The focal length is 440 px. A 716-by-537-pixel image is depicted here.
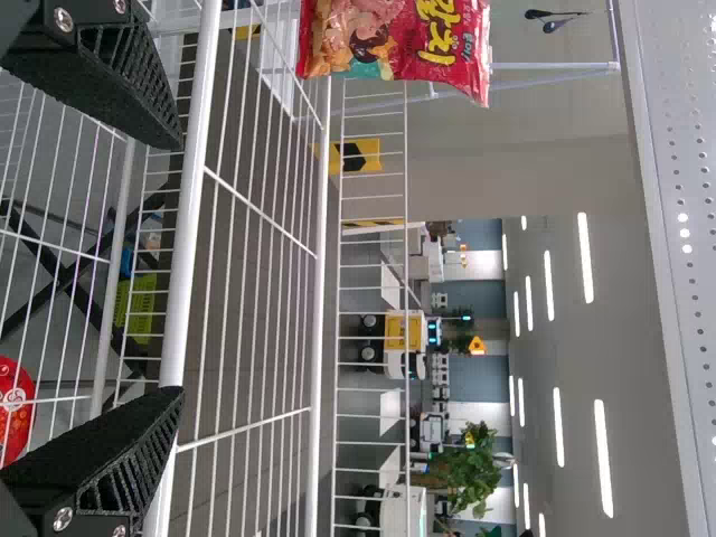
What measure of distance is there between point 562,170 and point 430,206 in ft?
1.986

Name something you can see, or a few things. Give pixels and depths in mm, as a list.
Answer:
- snack bag (397, 40): 500 mm

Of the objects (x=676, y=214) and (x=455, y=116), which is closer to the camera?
(x=676, y=214)

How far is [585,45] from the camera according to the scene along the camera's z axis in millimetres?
1551

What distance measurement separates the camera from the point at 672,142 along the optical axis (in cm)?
45.5

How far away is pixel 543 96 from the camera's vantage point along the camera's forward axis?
5.060 feet

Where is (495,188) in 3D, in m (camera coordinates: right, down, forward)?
(0.563, -0.331, 1.882)

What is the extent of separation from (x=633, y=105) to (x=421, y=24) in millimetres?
250

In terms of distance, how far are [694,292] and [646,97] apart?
0.212 meters

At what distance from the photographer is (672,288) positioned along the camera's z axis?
1.393 ft

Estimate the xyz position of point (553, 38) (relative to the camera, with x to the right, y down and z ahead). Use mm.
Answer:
(691, -828, 1588)

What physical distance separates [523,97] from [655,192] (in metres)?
1.260

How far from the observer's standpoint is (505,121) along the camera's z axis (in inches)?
61.27

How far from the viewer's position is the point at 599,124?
1475mm

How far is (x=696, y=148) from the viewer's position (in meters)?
0.448

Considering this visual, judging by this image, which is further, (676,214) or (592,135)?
(592,135)

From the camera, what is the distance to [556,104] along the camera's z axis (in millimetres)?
1524

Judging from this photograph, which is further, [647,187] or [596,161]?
[596,161]
